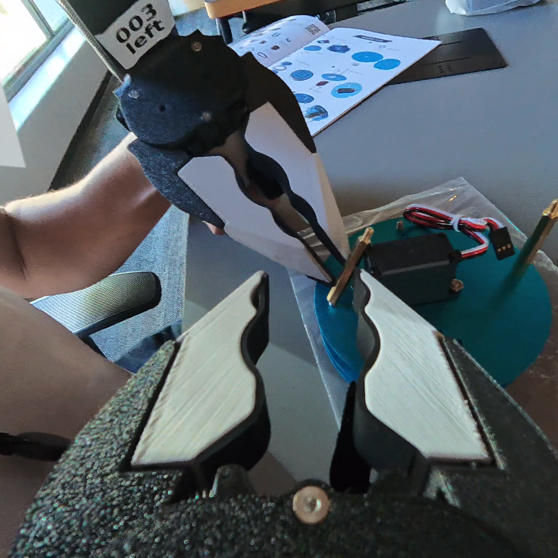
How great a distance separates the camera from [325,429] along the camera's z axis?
17.1cm

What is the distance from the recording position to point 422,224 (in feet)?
0.623

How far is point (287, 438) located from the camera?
17.4 centimetres

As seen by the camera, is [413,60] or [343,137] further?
[413,60]

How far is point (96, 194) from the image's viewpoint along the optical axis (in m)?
0.296

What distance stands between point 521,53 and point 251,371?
52.8 cm

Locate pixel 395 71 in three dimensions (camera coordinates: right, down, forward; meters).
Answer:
(0.159, -0.269, 0.422)

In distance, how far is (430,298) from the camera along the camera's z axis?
0.152 metres

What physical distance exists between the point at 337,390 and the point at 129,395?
0.133 m

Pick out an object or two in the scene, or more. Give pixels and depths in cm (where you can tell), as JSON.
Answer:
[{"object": "chair", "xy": [112, 303], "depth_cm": 45.2}, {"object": "open booklet", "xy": [338, 69], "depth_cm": 46.4}, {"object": "tilted brass standoff", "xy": [350, 263]}, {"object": "black servo", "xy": [410, 266], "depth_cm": 13.7}, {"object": "teal round plate", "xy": [467, 335], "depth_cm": 14.0}]

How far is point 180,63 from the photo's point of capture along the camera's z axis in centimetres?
19.0

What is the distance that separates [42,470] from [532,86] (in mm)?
552

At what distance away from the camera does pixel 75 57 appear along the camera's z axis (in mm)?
2880

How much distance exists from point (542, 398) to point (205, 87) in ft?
0.815

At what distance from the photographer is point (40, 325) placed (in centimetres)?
26.2

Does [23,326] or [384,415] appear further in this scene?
[23,326]

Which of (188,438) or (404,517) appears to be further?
(188,438)

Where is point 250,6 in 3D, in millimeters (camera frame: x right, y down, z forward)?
(-60, -696, 895)
